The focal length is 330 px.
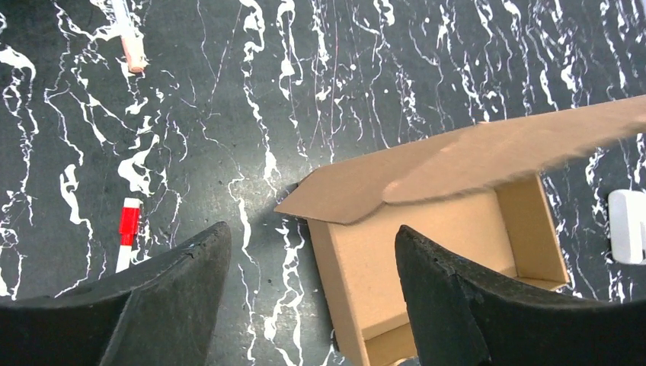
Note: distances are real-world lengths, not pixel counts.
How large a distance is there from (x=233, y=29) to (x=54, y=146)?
203 mm

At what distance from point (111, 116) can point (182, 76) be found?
0.247 ft

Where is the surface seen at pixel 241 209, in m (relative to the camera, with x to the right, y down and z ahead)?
(-0.074, 0.023, 0.325)

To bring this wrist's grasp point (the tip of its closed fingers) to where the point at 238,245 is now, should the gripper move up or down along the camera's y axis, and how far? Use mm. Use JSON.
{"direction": "down", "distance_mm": 39}

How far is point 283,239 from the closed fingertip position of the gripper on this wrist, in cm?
19.1

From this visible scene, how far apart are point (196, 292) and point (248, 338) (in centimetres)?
23.6

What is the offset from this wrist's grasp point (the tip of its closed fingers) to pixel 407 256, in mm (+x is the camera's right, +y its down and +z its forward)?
(37, 9, -23)

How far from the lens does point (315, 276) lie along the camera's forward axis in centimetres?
33.9

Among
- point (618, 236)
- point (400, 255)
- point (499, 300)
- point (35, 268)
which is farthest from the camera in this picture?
point (618, 236)

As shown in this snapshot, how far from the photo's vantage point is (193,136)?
1.053 ft

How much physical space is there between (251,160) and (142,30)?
6.47 inches

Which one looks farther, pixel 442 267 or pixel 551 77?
pixel 551 77

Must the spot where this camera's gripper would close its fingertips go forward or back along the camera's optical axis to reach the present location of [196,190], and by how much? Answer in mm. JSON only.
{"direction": "forward", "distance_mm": 166}

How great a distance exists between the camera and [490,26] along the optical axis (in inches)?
18.22

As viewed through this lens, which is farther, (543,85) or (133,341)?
(543,85)

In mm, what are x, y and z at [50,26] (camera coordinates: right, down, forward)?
(-242, -145, 295)

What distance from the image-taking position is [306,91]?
0.364 m

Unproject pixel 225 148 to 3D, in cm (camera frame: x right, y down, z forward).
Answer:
(-9.1, -3.8, 32.9)

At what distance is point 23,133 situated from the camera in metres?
0.278

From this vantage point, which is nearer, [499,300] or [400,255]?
[499,300]

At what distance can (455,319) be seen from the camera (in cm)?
8.3

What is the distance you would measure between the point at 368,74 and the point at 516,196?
0.235 m

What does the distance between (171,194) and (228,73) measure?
13.5 centimetres

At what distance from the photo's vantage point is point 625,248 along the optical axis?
1.511 ft

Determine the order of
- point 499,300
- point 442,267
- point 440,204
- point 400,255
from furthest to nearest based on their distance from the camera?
1. point 440,204
2. point 400,255
3. point 442,267
4. point 499,300

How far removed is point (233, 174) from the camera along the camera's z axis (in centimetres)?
32.8

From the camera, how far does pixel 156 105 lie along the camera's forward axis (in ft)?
1.031
